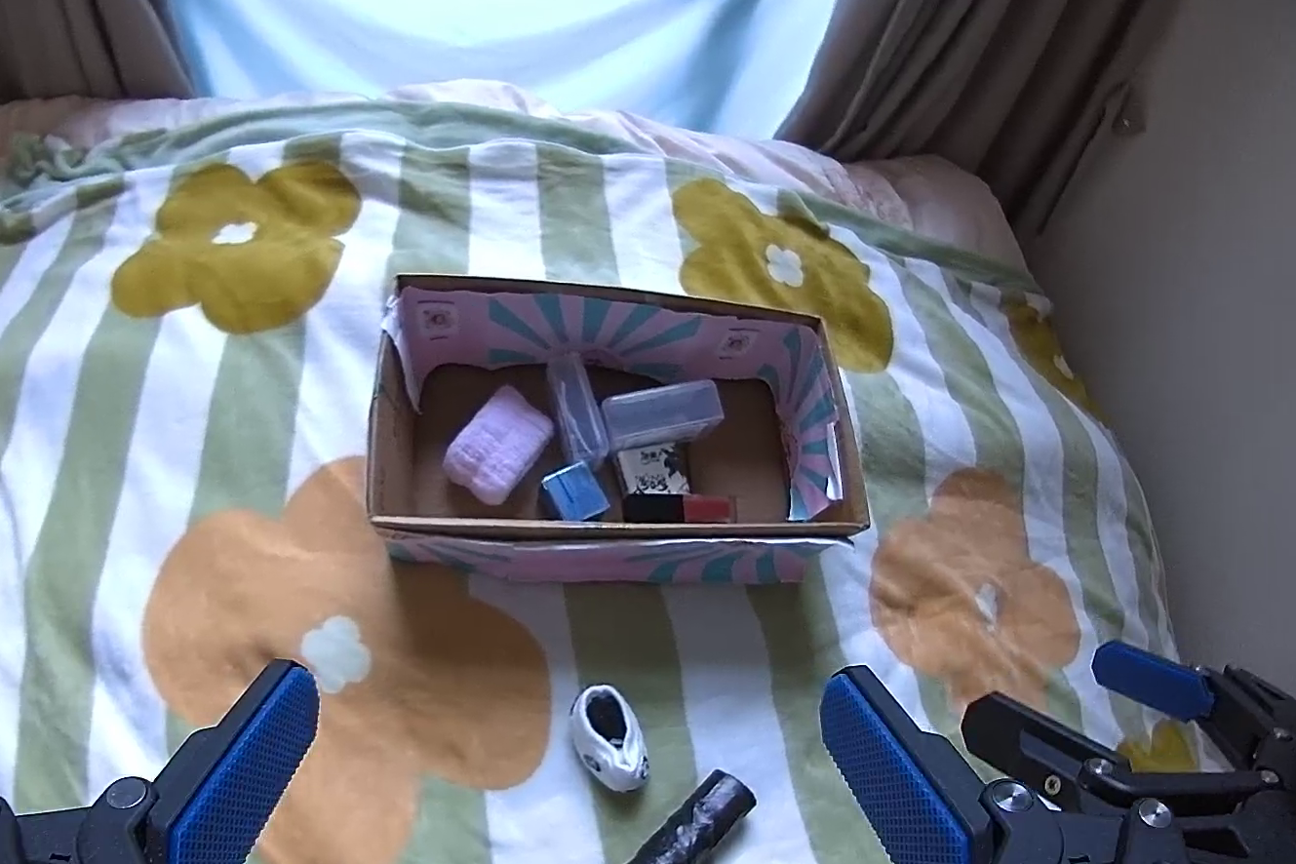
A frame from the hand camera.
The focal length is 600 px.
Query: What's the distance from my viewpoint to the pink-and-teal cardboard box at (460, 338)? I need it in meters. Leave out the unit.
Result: 0.432
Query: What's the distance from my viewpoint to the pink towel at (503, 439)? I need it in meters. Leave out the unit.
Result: 0.416
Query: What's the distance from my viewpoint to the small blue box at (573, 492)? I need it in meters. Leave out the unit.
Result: 0.414
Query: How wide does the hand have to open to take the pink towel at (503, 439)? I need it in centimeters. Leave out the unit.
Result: 5.2
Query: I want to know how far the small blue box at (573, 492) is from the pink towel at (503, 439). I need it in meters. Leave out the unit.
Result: 0.061
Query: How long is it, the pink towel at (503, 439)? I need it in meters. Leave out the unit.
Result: 0.076
